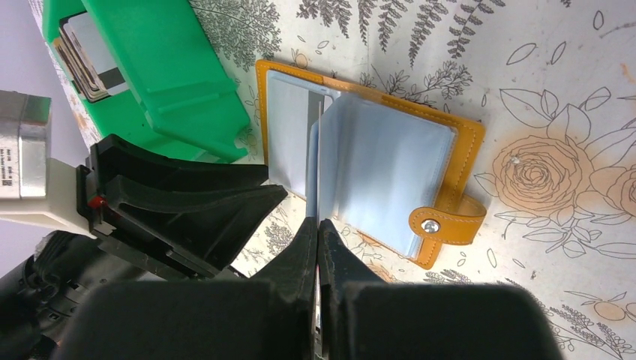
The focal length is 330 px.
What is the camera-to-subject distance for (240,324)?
1.21 inches

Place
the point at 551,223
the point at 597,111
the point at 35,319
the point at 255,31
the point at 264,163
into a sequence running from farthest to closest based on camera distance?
the point at 264,163
the point at 255,31
the point at 35,319
the point at 551,223
the point at 597,111

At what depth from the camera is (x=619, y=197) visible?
0.453ft

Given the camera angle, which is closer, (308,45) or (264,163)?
(308,45)

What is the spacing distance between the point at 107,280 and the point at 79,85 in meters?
0.18

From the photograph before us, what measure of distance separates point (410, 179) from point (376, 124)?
0.04 m

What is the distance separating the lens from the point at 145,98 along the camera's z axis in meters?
0.21

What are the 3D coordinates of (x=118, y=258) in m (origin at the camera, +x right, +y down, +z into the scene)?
(-0.127, 0.047, 0.201)

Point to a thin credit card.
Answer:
(319, 172)

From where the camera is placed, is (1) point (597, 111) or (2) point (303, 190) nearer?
(1) point (597, 111)

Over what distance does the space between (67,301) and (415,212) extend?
0.22 metres

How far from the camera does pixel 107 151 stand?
205mm

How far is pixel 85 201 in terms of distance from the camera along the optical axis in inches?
7.13

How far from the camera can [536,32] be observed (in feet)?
0.44

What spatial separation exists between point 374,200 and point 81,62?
0.847ft

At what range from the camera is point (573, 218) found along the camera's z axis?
0.15 m

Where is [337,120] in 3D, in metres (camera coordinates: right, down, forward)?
(0.010, -0.038, 0.195)

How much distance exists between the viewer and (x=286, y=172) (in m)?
0.26
